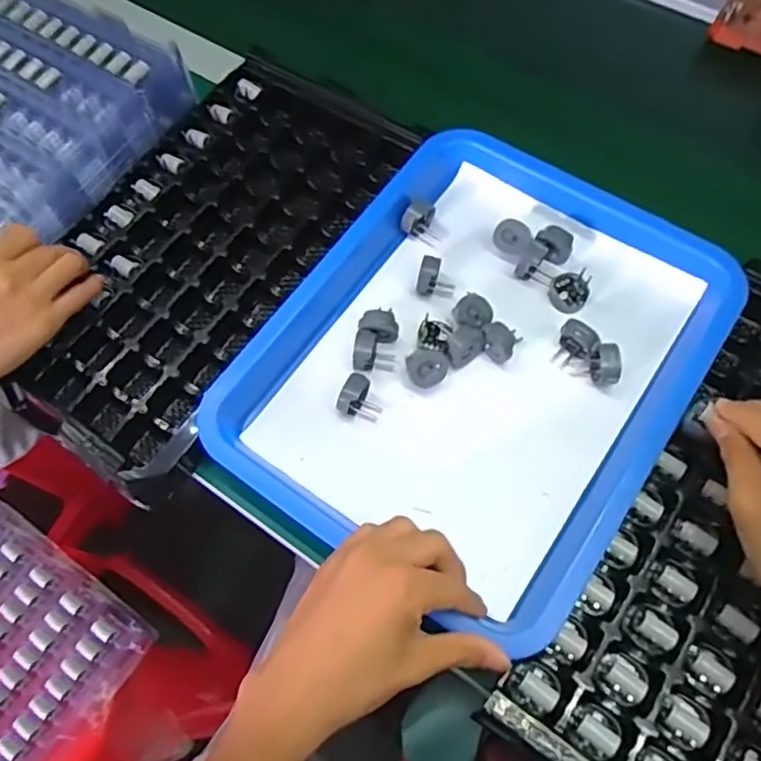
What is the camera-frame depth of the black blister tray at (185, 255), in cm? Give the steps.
Edge pixels: (325, 86), (69, 444)
True size across the view ≈ 34.1 cm
Apparent size = sqrt((325 - 69)^2 + (444 - 86)^2) = 440 px
Focal length ≈ 640 px
Distance = focal length * true size / apparent size = 640 * 34.1 / 440 = 49.6 cm
